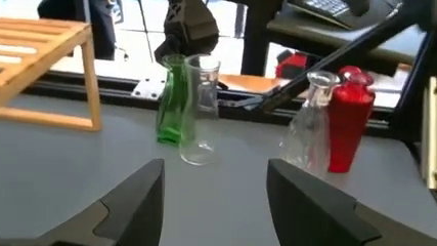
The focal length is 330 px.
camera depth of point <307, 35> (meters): 0.782
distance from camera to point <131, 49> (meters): 2.706
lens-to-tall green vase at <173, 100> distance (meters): 0.473
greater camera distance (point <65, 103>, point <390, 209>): point <65, 103>
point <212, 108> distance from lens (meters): 0.444
